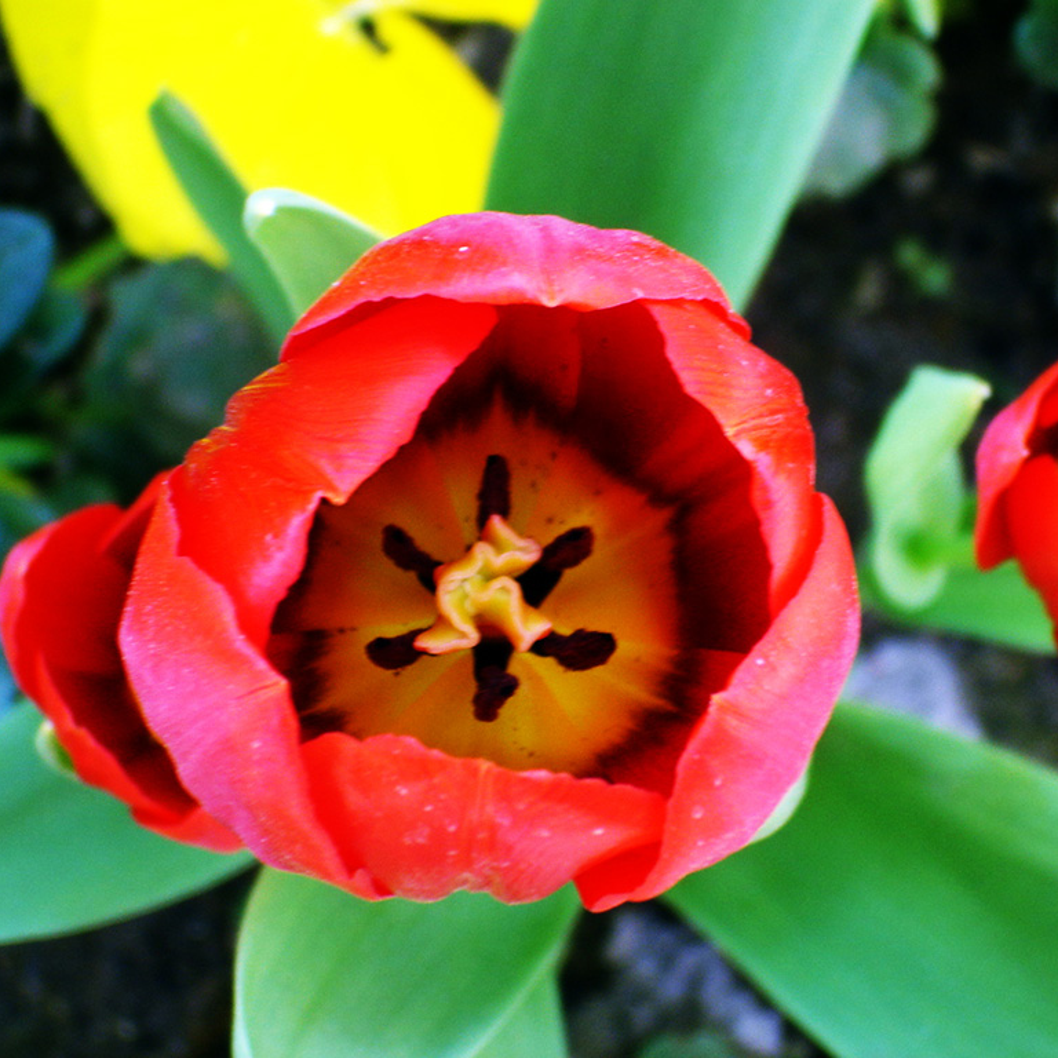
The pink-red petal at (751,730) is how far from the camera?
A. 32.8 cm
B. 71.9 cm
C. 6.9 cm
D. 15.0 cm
D.

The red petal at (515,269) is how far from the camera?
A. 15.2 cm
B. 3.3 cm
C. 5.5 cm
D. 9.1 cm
A.

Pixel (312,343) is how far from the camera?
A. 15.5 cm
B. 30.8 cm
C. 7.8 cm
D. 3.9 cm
A.

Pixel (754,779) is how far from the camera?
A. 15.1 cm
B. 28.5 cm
A.

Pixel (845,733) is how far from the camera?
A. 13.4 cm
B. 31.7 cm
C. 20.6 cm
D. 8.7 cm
C.

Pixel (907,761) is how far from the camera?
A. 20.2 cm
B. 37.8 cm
A.

